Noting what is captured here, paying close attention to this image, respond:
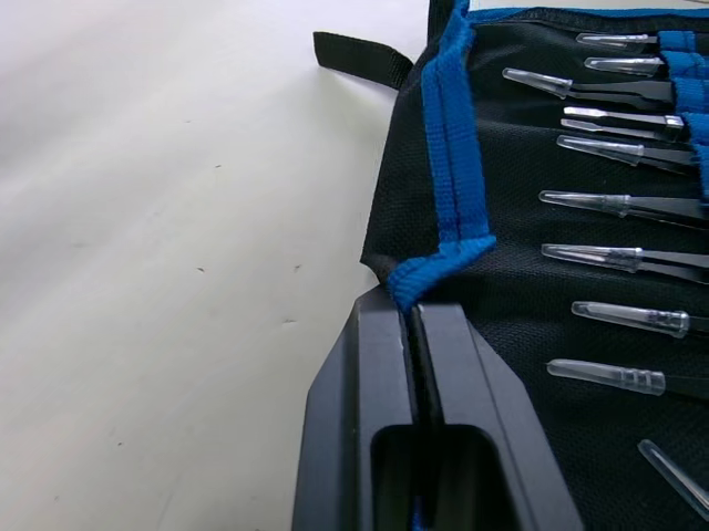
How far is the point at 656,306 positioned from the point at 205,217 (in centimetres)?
13.6

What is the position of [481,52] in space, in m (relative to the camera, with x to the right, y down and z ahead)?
(0.049, -0.081, 0.164)

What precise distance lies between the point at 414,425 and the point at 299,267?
0.080m

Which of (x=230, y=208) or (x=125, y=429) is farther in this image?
(x=230, y=208)

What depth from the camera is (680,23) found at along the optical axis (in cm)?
16.0

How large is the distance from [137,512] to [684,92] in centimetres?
20.0

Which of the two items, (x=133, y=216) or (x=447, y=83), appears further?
(x=133, y=216)

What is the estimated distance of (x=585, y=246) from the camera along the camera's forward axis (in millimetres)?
114

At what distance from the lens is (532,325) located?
10.3 cm

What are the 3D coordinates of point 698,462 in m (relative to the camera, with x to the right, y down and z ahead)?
(0.071, 0.041, 0.087)

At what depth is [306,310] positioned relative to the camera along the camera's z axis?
4.83 inches

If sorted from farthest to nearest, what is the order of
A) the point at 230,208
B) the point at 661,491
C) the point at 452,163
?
the point at 230,208
the point at 452,163
the point at 661,491

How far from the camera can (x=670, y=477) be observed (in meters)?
0.087

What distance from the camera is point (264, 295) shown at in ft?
0.418

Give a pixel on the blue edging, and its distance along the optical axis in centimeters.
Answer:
(438, 266), 9.9 centimeters

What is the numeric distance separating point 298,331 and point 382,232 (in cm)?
3.6

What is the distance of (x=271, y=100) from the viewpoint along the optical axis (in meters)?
0.184

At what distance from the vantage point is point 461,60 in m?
0.121
